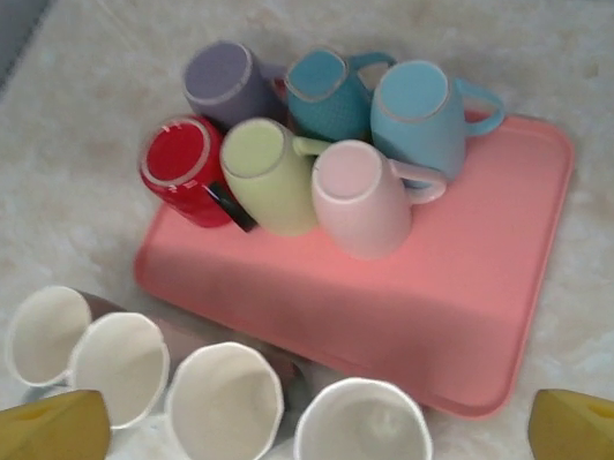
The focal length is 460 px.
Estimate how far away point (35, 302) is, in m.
0.39
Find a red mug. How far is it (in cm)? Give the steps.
Location: (179, 158)
Endpoints: (168, 120), (207, 227)
Span in the image = √((207 − 168)² + (227 − 120)²) = 114 px
True span ≈ 11.0 cm
Distance from the camera = focal length × true span / span in the image = 460 × 11.0 / 114 = 44.4 cm
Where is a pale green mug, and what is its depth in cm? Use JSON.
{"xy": [266, 160], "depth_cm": 36.0}
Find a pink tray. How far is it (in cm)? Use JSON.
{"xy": [433, 317], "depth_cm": 38.9}
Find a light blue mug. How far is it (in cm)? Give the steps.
Location: (420, 127)
Endpoints: (411, 162), (452, 78)
Span in the image = √((452 − 411)² + (162 − 78)²) = 93 px
True span ≈ 7.0 cm
Distance from the camera = focal length × true span / span in the image = 460 × 7.0 / 93 = 34.6 cm
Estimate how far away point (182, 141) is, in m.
0.41
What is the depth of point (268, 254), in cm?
44.9
